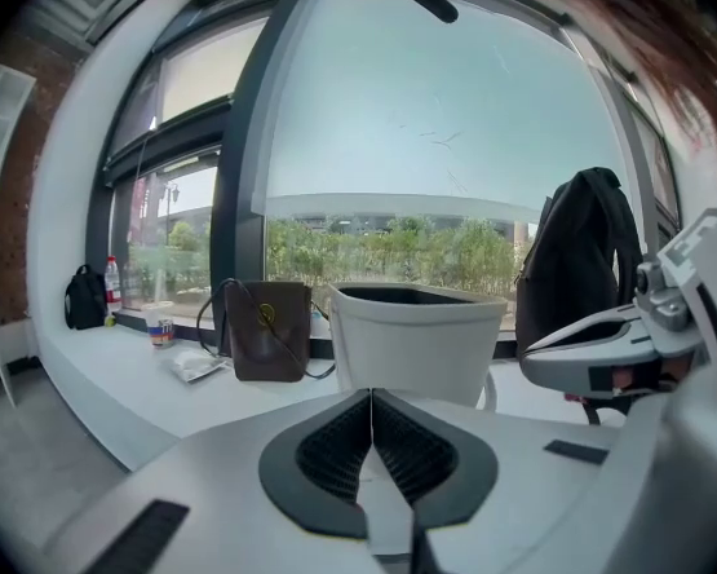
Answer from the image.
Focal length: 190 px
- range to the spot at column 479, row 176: 43.6 centimeters.
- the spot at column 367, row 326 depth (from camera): 14.5 centimeters.
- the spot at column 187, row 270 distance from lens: 53.6 centimeters.
